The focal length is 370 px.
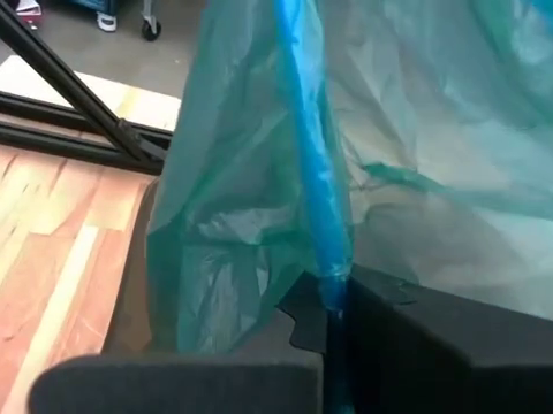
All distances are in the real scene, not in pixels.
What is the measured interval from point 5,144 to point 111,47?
1.855m

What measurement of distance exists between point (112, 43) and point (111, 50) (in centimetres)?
8.0

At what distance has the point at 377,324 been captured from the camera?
0.069m

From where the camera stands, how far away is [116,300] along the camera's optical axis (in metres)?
0.368

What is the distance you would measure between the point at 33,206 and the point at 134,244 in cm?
11.4

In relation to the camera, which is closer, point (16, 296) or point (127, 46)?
point (16, 296)

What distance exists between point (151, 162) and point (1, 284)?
0.205 metres

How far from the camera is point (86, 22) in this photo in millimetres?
2123

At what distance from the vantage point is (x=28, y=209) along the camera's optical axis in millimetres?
404

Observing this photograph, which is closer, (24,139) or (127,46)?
(24,139)

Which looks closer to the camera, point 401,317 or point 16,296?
point 401,317

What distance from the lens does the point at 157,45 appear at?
2183mm

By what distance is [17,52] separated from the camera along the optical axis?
0.367 m

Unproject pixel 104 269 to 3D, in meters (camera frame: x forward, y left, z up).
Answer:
(0.385, 0.176, -0.064)

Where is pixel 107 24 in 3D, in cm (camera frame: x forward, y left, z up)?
(214.8, 96.1, 104.0)

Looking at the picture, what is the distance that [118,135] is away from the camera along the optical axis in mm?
444

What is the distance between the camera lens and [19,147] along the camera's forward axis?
1.486 feet
